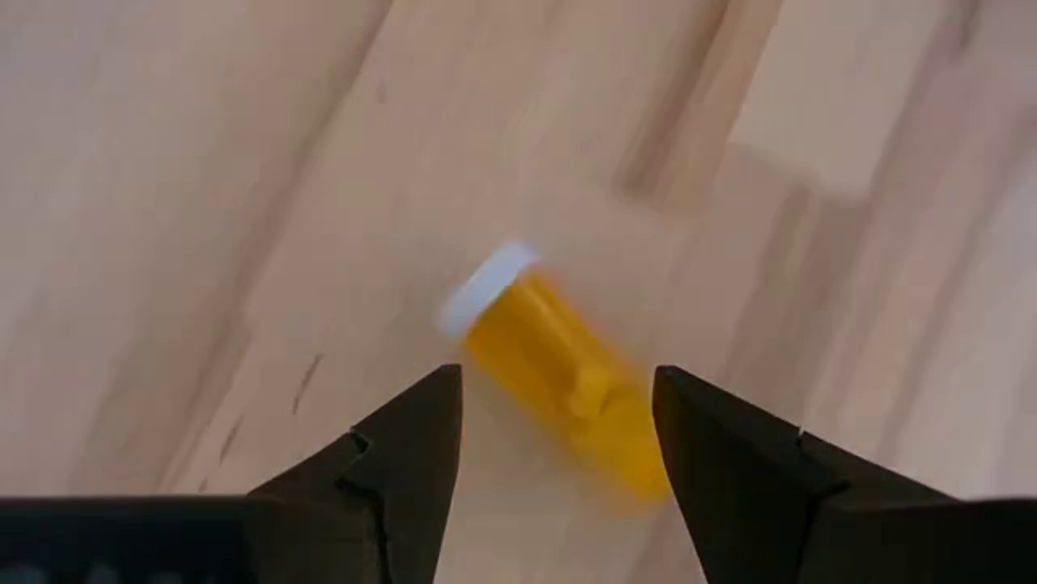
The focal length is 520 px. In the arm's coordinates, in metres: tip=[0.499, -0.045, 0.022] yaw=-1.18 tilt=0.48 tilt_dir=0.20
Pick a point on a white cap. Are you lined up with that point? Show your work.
White cap: at (512, 258)
Spot straight below the gripper: (556, 382)
Error right in the picture ~ -0.009 m
Error up in the picture ~ 0.031 m
Picture right, in the arm's axes = (cos(yaw), sin(yaw)) = (cos(-1.18), sin(-1.18)) = (0.381, -0.925)
Picture up, in the arm's axes = (-sin(yaw), cos(yaw)) = (0.925, 0.381)
Move = error right * picture right + error up * picture up = -0.009 * (0.381, -0.925) + 0.031 * (0.925, 0.381) = (0.025, 0.020) m
Target = tip + move = (0.499, -0.045) + (0.025, 0.020) = (0.524, -0.025) m
Length of the move = sqrt(0.025**2 + 0.020**2) = 0.032 m
Lined up (within 0.02 m)? 0.032 >= 0.02, so no
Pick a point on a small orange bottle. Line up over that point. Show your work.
Small orange bottle: at (530, 341)
Spot straight below the gripper: (556, 382)
Error right in the picture ~ -0.006 m
Error up in the picture ~ 0.010 m
Picture right, in the arm's axes = (cos(yaw), sin(yaw)) = (cos(-1.18), sin(-1.18)) = (0.381, -0.925)
Picture up, in the arm's axes = (-sin(yaw), cos(yaw)) = (0.925, 0.381)
Move = error right * picture right + error up * picture up = -0.006 * (0.381, -0.925) + 0.010 * (0.925, 0.381) = (0.007, 0.009) m
Target = tip + move = (0.499, -0.045) + (0.007, 0.009) = (0.506, -0.036) m
Length of the move = sqrt(0.007**2 + 0.009**2) = 0.011 m
Already lined up (within 0.02 m)? 0.011 < 0.02, so yes
